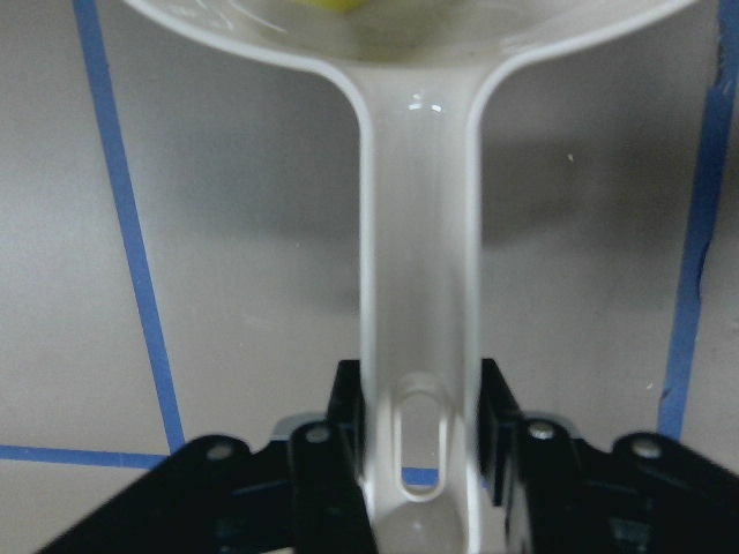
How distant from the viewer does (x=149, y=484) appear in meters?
0.092

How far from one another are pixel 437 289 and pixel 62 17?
19.7 centimetres

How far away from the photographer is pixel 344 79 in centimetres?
16.7

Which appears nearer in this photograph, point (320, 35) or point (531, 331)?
point (320, 35)

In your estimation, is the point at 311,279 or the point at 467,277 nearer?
the point at 467,277

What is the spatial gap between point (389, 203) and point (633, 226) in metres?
0.109

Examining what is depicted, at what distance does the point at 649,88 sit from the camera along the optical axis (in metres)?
0.200

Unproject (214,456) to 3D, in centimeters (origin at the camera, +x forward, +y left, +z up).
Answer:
(9.9, 3.0, -3.3)

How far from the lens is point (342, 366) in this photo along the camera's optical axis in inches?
5.91

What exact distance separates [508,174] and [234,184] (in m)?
0.116

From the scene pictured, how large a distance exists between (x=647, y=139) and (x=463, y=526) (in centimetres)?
15.6

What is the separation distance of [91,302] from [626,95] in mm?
252

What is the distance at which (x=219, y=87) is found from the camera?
22.3 cm

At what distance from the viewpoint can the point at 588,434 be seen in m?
0.240

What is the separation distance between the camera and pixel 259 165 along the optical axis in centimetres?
22.9

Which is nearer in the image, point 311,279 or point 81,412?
point 311,279

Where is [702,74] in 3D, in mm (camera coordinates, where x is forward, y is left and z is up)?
(196, -121, 74)

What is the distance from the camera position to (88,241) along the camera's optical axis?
9.84 inches

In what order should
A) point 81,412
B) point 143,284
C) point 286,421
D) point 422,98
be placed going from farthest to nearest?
point 81,412 → point 143,284 → point 422,98 → point 286,421

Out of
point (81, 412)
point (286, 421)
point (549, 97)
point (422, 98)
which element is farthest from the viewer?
point (81, 412)

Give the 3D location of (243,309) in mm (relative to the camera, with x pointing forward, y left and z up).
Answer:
(248, 61, -16)

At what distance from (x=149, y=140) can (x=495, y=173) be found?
14.9 centimetres

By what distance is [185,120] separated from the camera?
229mm
